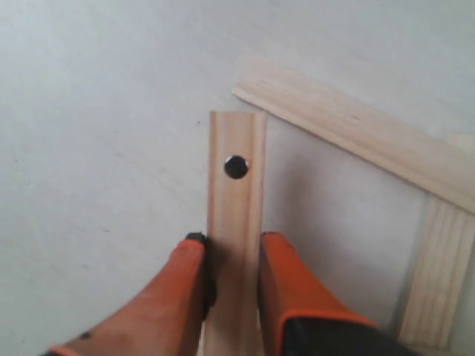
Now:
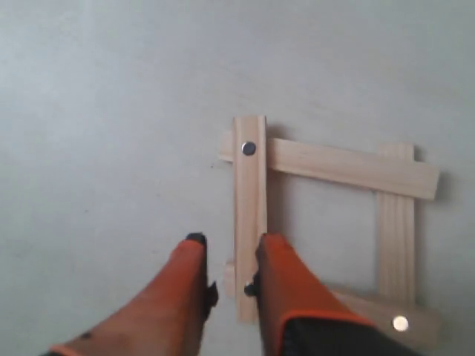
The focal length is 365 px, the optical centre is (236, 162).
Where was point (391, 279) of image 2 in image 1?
[423, 317]
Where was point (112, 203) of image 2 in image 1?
[51, 154]
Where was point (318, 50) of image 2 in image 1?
out of view
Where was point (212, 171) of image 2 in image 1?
[200, 132]
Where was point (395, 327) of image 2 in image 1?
out of view
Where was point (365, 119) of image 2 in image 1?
[433, 92]
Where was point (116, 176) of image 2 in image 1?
[60, 117]
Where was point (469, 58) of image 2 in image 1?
out of view
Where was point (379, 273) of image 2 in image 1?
[407, 306]
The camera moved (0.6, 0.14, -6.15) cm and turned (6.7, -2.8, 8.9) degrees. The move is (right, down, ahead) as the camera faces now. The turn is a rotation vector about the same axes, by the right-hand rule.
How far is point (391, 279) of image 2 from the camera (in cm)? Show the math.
In image 1: (423, 317)
Lens distortion: small
With the camera's turn undone = (423, 317) rotated by (-6.7, 2.8, -8.9) degrees = (485, 340)
Shift in x = 485 - 391 = 94 px
Pixels from centre = 485 - 236 = 249 px
Depth = (focal length * move right - pixels from centre * move ahead) / shift = (365 * 0.6 - 249 * (-6.15)) / 94 = (219 - (-1531.35)) / 94 = 1750.35 / 94 = 18.6 cm
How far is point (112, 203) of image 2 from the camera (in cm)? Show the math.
In image 1: (51, 154)
Lens distortion: small
With the camera's turn undone = (51, 154) rotated by (-6.7, 2.8, -8.9) degrees = (76, 223)
Shift in x = 76 - 112 = -36 px
Pixels from centre = 76 - 236 = -160 px
Depth = (focal length * move right - pixels from centre * move ahead) / shift = (365 * 0.6 - (-160) * (-6.15)) / (-36) = (219 - 984) / (-36) = -765 / (-36) = 21.2 cm
